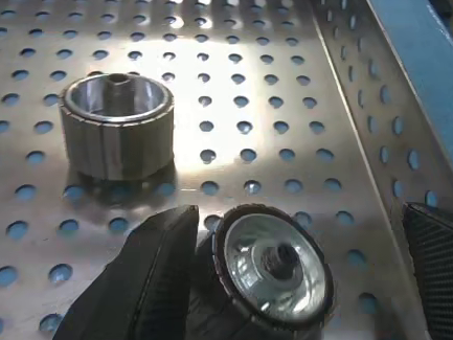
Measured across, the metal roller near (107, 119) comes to 3 centimeters.
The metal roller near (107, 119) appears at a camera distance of 12 centimeters.
